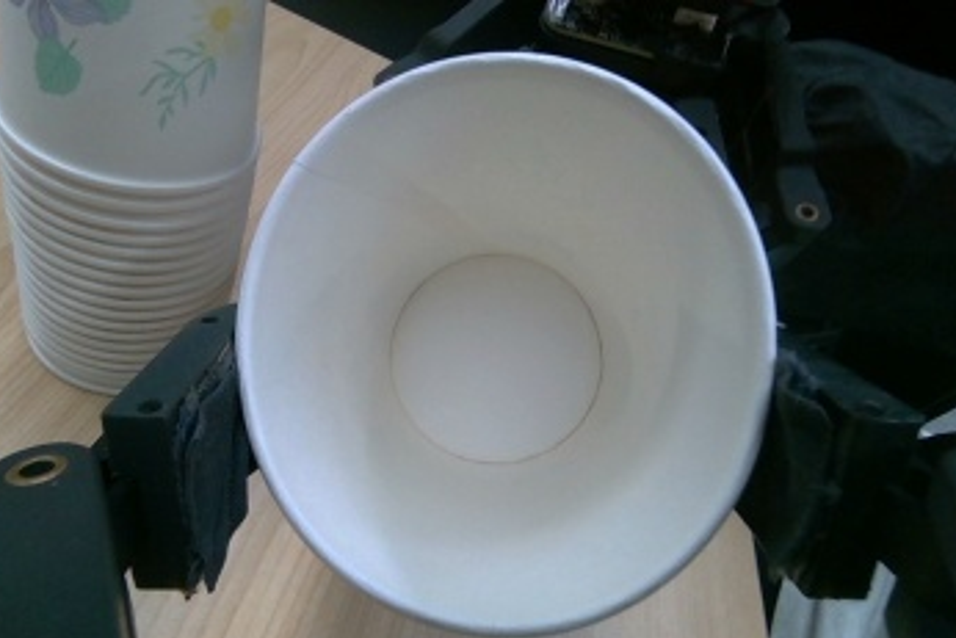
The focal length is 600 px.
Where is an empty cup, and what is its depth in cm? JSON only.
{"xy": [498, 343], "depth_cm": 13.0}
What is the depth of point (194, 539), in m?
0.073
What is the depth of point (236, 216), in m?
0.187
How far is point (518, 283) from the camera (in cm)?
12.9
